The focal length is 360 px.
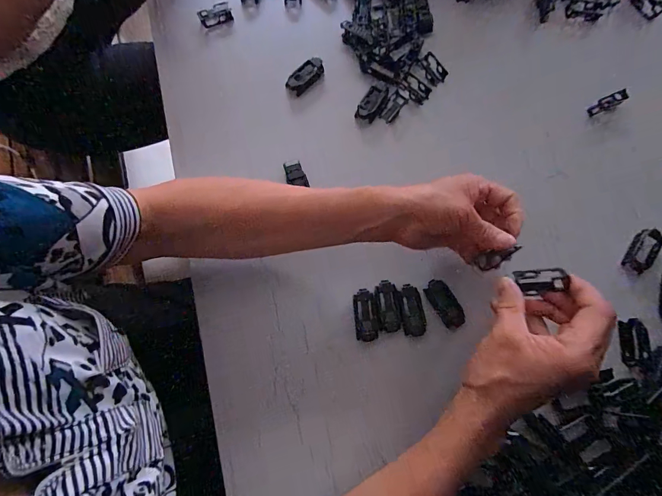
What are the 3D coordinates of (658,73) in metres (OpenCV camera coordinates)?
(0.393, -0.209, 0.430)

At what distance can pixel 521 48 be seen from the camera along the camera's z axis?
44.4 cm

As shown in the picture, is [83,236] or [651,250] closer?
[83,236]

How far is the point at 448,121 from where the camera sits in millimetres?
421

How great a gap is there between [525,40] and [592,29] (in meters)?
0.091

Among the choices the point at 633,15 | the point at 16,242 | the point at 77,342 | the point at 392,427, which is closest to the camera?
the point at 16,242

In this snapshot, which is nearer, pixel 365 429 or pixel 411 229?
pixel 411 229

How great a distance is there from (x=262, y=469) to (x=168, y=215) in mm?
248

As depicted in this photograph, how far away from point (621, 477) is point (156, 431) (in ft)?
1.282

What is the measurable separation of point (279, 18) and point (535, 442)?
548mm

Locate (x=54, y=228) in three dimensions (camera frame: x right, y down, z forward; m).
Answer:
(-0.175, -0.012, 0.226)

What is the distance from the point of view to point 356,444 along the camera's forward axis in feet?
1.115

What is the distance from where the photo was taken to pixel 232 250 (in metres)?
0.330

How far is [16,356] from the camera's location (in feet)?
0.643

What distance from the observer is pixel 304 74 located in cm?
41.9

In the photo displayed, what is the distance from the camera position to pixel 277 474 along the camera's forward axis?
333 millimetres

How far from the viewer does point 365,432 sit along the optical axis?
1.125 feet

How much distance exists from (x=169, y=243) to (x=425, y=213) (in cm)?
22.1

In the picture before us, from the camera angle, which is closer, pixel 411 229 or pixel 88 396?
pixel 88 396

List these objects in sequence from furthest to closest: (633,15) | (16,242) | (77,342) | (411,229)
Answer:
(633,15) > (411,229) > (77,342) > (16,242)

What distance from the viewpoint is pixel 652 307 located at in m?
0.364

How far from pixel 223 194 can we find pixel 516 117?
34.8 centimetres

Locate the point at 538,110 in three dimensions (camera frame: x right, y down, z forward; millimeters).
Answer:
(246, -163, 426)
